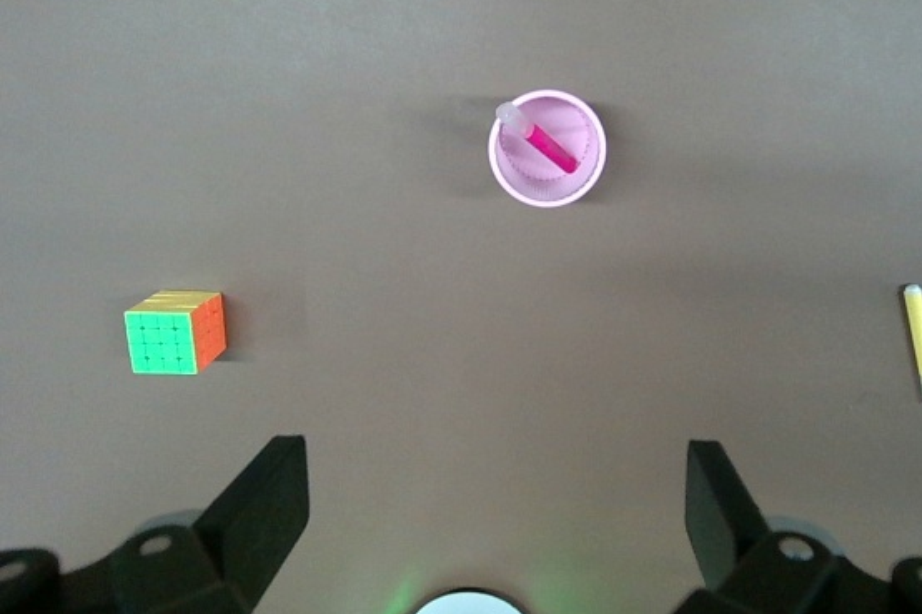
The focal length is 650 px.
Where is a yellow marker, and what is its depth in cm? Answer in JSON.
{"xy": [916, 298], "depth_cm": 61.9}
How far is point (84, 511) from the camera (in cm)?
68.0
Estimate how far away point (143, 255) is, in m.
0.61
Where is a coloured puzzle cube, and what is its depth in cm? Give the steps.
Location: (175, 328)
Edges: (175, 292), (175, 373)
Size in the image = 373 - 292 = 81 px
Real size ≈ 7.6 cm
Depth = focal length · real size / size in the image = 650 · 7.6 / 81 = 61.0 cm
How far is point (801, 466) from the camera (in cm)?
67.1
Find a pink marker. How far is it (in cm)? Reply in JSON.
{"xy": [508, 112], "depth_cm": 47.6}
